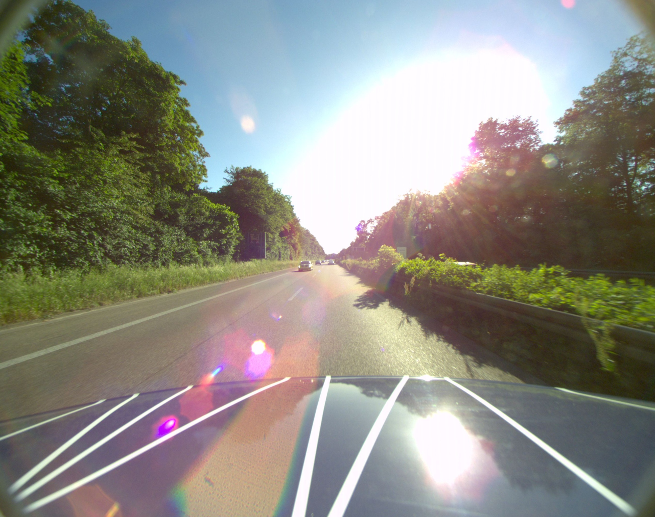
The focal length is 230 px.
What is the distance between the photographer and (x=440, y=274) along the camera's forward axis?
23.5 ft

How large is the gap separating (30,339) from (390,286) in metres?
12.0

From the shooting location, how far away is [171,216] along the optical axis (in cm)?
1738

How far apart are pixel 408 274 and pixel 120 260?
51.5 ft

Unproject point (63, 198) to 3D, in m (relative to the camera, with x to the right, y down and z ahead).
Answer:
(-11.81, -2.78, 10.25)

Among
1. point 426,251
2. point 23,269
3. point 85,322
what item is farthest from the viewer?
point 426,251

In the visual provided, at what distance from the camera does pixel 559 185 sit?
22.7 m

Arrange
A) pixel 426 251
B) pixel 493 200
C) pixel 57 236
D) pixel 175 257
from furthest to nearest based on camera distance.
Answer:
pixel 426 251 → pixel 493 200 → pixel 175 257 → pixel 57 236

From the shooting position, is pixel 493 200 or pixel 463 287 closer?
pixel 463 287

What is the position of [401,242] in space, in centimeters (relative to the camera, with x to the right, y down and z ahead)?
(2175, -550, 6889)

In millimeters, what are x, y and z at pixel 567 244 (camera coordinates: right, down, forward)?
(19956, -1351, 19234)

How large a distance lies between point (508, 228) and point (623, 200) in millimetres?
12308

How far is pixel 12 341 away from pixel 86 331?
119 centimetres

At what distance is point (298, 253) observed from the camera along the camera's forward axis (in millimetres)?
78670

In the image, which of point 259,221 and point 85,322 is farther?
point 259,221

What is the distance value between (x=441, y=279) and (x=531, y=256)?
24.1 m

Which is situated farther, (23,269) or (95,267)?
(95,267)

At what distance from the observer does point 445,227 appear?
45995mm

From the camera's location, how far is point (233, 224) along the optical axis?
24699 millimetres

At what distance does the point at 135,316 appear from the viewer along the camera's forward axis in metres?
7.38

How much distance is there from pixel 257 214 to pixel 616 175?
49913mm

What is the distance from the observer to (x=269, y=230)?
44827 mm

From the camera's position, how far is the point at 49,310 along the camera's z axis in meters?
6.89
